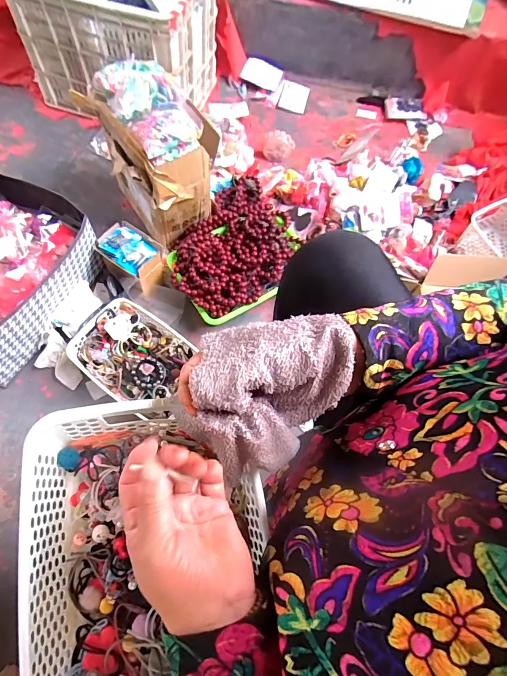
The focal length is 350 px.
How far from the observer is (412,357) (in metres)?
0.296

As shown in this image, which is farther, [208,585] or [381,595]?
[208,585]

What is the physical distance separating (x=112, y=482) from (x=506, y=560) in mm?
306

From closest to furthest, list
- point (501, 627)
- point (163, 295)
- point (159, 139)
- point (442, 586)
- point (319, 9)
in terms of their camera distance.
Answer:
point (501, 627) < point (442, 586) < point (159, 139) < point (163, 295) < point (319, 9)

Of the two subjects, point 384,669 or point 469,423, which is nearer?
point 384,669

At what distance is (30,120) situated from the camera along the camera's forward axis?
124.5 centimetres

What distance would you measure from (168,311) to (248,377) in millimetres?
703

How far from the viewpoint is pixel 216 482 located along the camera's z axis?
0.254 m

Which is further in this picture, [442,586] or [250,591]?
[250,591]

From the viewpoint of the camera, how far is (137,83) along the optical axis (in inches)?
31.74

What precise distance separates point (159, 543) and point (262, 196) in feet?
3.379

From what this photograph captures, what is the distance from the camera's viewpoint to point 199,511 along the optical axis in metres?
0.241

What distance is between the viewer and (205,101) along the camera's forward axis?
1.324 m

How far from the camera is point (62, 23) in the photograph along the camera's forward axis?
1070 mm

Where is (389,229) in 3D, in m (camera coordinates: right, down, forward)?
(0.346, -0.265, 1.046)

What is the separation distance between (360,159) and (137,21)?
0.696 m

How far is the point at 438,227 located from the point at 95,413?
1.179 m

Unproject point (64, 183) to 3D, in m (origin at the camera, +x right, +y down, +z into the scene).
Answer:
(-0.584, -0.450, 1.109)

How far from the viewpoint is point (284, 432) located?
28.0 centimetres

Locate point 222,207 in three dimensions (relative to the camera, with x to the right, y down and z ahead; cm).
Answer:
(-9.9, -34.1, 105.4)

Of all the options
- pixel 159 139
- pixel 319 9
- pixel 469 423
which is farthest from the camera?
pixel 319 9

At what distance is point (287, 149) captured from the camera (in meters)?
1.230

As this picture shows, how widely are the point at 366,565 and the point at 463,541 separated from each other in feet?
0.163
